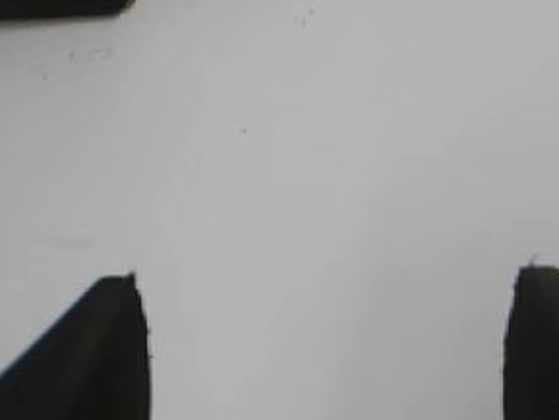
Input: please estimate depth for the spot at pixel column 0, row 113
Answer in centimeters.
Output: 42.6
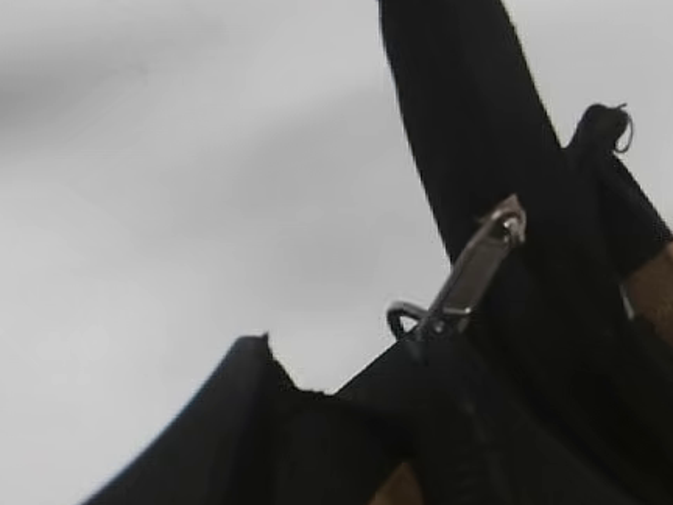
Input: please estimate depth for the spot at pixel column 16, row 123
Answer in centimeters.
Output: 41.3
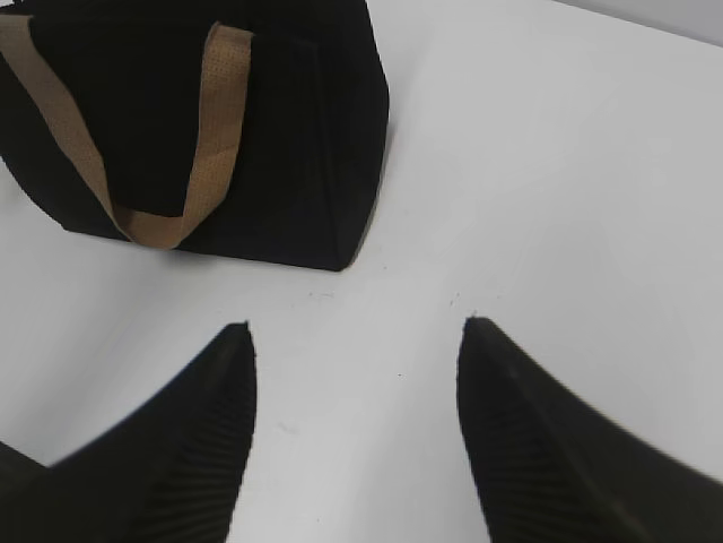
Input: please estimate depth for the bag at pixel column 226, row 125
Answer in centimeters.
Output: 33.4
